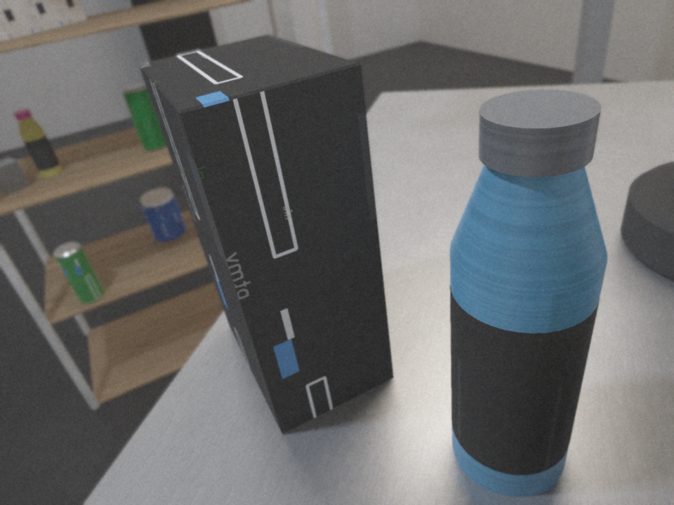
Input: How much distance lies between the box seen at (283, 212) and the bottle seen at (524, 290), point to point?
a: 0.027 m
b: 0.086 m
c: 0.015 m
d: 0.048 m
Output: b
Input: If you stretched a string from the surface at (536, 333) straight to the surface at (529, 170), how long would it be?
a: 0.050 m
b: 0.024 m
Output: a
Input: From the camera, how far is the bottle seen at (524, 290)?
a: 0.091 m
b: 0.138 m
Output: b
Input: Given the surface at (551, 182) and the box seen at (283, 212), return the one closer to the camera.
a: the surface at (551, 182)
b: the box seen at (283, 212)
Output: a
Input: Is the surface at (182, 222) or the surface at (536, 333) the nearer one?
a: the surface at (536, 333)
b: the surface at (182, 222)
Output: a
Input: Would the surface at (529, 170) be more than 0.09 m from the camera in this shot?
a: Yes
b: No
Output: a
Input: Estimate the true distance between the surface at (182, 222) and the surface at (668, 206).
a: 0.726 m
b: 1.155 m
Output: b
